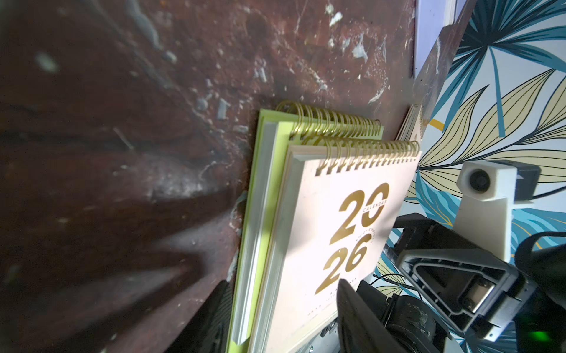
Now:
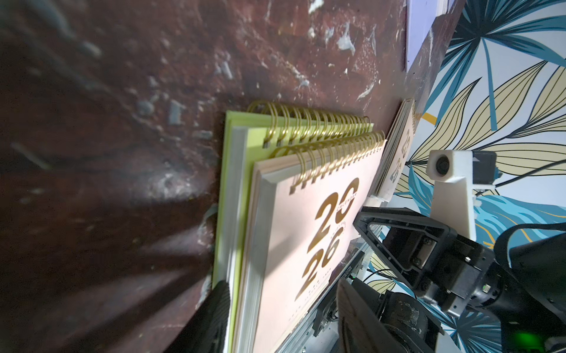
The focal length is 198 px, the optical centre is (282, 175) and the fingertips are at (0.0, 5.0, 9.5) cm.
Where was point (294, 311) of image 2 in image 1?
[314, 307]
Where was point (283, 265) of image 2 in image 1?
[303, 249]
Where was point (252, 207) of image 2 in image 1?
[283, 185]
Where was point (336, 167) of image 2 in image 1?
[362, 164]
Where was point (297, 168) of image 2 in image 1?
[323, 156]
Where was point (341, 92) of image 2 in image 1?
[354, 96]
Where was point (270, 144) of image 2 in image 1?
[295, 138]
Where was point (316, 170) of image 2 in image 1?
[340, 160]
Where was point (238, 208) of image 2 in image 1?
[266, 191]
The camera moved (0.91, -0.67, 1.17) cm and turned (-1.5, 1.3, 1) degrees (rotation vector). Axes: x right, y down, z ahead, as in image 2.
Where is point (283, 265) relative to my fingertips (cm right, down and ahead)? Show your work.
Match in image 1: (303, 249)
Lens distortion: small
With the camera's turn undone = (303, 249) rotated by (1.5, -1.3, -1) degrees = (300, 243)
Disparity in y = 243 - 265 = -22 px
Pixels from centre = 243 - 175 = 68 px
Depth = (focal length * move down - pixels from centre * move ahead) / disparity = (198 * (-0.67) - 68 * 1.17) / (-22) = (-132.66 - 79.56) / (-22) = -212.22 / (-22) = 9.6 cm
Right of the camera ≈ 0.0 cm
Down from the camera ≈ 4.1 cm
Offset = (right, down, depth) - fingertips = (0.0, 4.1, 9.6) - (0.0, 5.0, 9.5) = (0.0, -0.9, 0.1) cm
Would closing now pinch that exact spot? maybe
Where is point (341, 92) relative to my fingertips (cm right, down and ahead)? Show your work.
Match in image 1: (354, 96)
Lens distortion: small
With the camera's turn undone = (354, 96) rotated by (1.5, -1.3, -1) degrees = (348, 89)
Disparity in x = 348 - 341 = 7 px, too small to triangulate
Depth by eye ≈ 14.1 cm
Right of the camera ≈ 4.2 cm
Down from the camera ≈ -5.5 cm
Offset = (right, down, depth) - fingertips = (4.2, -5.5, 14.1) - (0.0, 5.0, 9.5) = (4.2, -10.5, 4.6) cm
Would closing now pinch that exact spot? no
